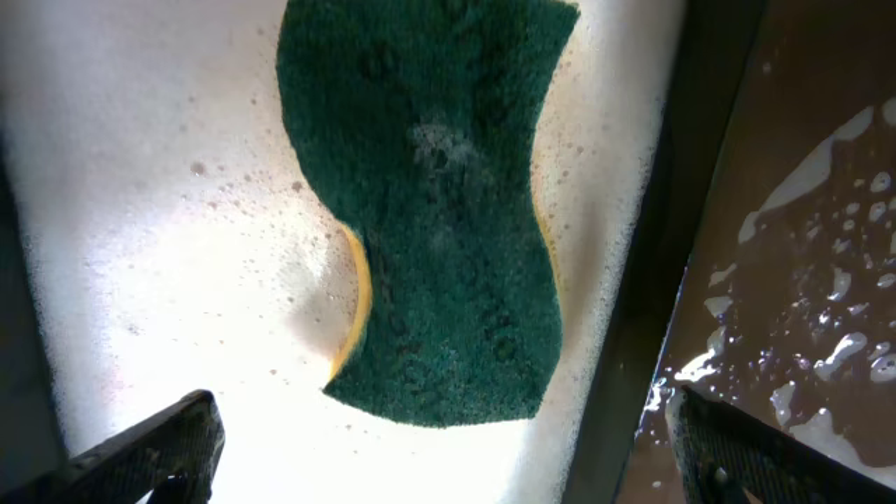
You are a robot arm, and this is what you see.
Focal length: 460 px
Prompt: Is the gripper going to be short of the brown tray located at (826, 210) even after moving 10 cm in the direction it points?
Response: no

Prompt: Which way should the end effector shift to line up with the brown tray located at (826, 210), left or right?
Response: right

